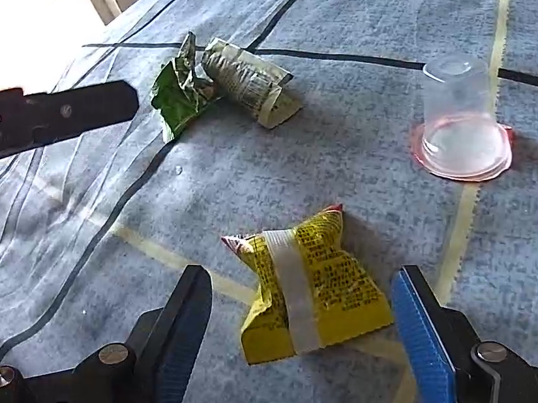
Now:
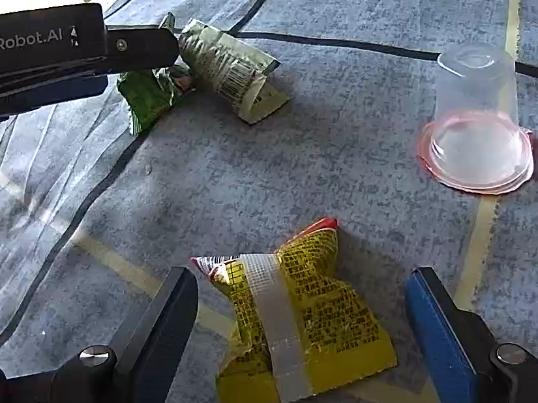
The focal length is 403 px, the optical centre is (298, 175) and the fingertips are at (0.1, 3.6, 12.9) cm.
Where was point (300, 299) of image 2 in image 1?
[311, 262]
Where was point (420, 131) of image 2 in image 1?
[414, 131]
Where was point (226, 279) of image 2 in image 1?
[250, 249]
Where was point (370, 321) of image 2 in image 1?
[370, 285]
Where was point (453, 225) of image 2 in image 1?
[440, 207]
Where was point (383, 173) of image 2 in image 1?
[381, 167]
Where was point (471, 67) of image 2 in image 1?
[451, 74]
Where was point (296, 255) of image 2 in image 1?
[307, 229]
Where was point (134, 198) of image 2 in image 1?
[166, 194]
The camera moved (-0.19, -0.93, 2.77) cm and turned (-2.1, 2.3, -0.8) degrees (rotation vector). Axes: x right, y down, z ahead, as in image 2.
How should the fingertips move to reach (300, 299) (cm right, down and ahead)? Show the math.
In image 1: (311, 262)
Lens distortion: small
Without the rotation = (311, 262) rotated by (2.1, -2.3, 0.8) degrees = (294, 247)
Disparity in y = 247 - 299 = -52 px
Pixels from centre = 247 - 175 = 72 px
Depth = (focal length * move down - pixels from centre * move ahead) / disparity = (403 * (-0.93) - 72 * 2.77) / (-52) = (-374.79 - 199.44) / (-52) = -574.23 / (-52) = 11.0 cm
Right of the camera = (x - centre x) * depth / focal length = (300 - 298) * 11.0 / 403 = 0.1 cm
Down from the camera = (y - centre y) * depth / focal length = (299 - 175) * 11.0 / 403 = 3.4 cm
From the fingertips = (right, down, depth) - fingertips = (0.1, 3.4, 11.0) - (0.1, 3.6, 12.9) = (0.0, -0.2, -1.9) cm
Between the fingers? yes
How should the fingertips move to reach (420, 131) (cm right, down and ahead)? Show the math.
In image 1: (414, 131)
Lens distortion: small
Without the rotation = (414, 131) rotated by (2.1, -2.3, 0.8) degrees = (398, 118)
Disparity in x = 398 - 420 = -22 px
Pixels from centre = 398 - 298 = 100 px
Depth = (focal length * move right - pixels from centre * move ahead) / disparity = (403 * (-0.19) - 100 * 2.77) / (-22) = (-76.57 - 277) / (-22) = -353.57 / (-22) = 16.1 cm
Right of the camera ≈ 5.1 cm
Down from the camera ≈ -1.9 cm
From the fingertips = (right, down, depth) - fingertips = (5.1, -1.9, 16.1) - (0.1, 3.6, 12.9) = (5.0, -5.5, 3.2) cm
Between the fingers? no
